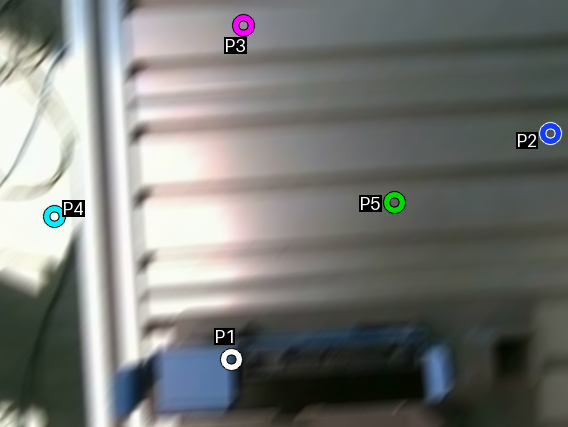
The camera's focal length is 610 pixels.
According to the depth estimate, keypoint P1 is 8.3 inches from the camera.
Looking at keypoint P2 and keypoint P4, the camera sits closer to keypoint P2.
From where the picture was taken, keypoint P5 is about 14.7 inches away.
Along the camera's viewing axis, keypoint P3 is 15.6 inches out.
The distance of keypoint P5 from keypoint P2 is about 4.2 inches.
